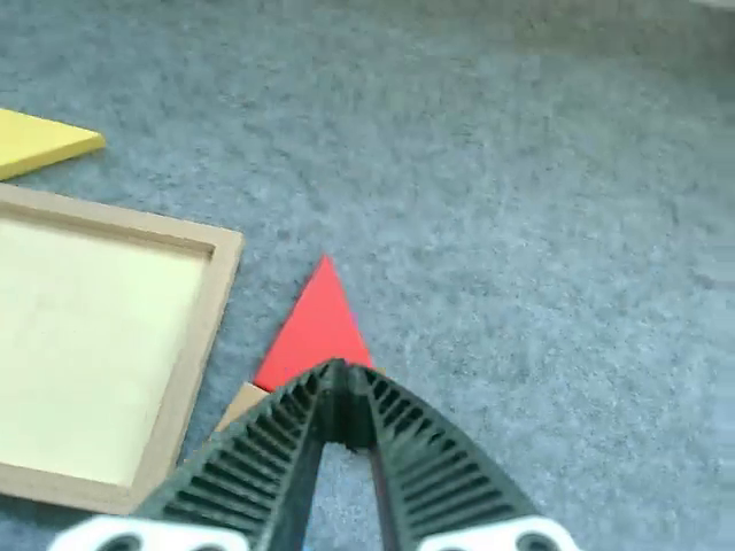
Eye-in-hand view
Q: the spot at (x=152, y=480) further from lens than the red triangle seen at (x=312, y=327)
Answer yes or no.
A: No
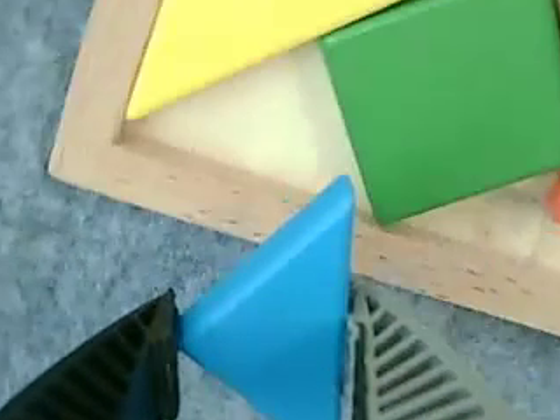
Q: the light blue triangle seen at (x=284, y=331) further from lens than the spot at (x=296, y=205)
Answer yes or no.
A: No
